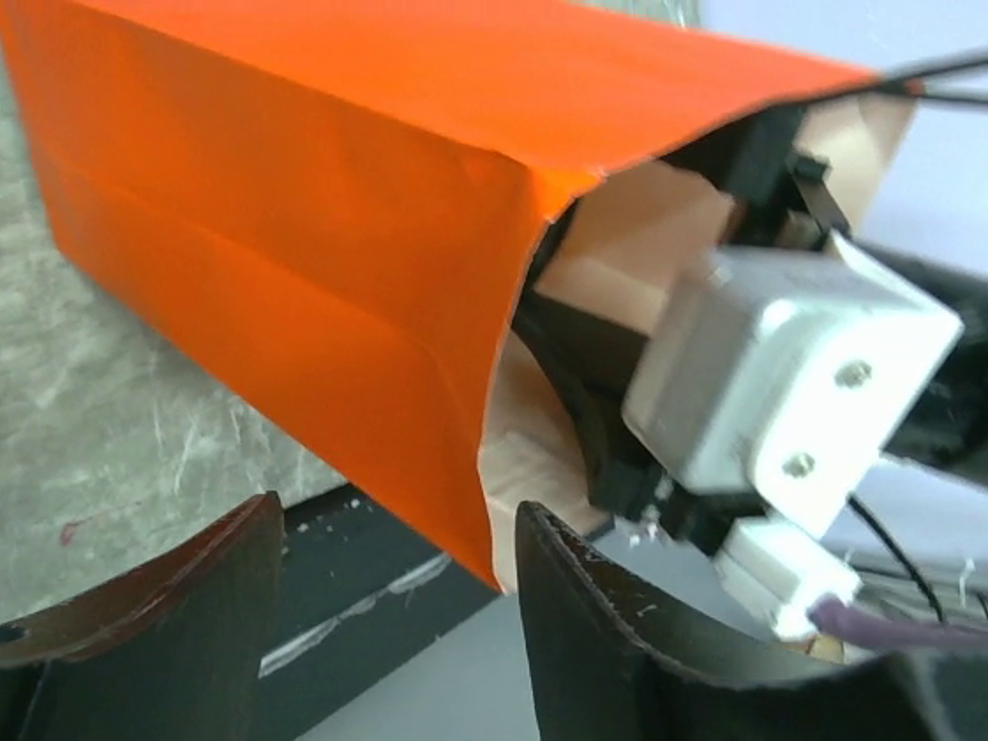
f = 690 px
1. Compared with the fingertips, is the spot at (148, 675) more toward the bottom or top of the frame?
bottom
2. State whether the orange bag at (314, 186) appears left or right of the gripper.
left
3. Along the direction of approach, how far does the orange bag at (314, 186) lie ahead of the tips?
6.2 cm
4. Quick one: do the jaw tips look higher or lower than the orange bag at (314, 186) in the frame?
lower
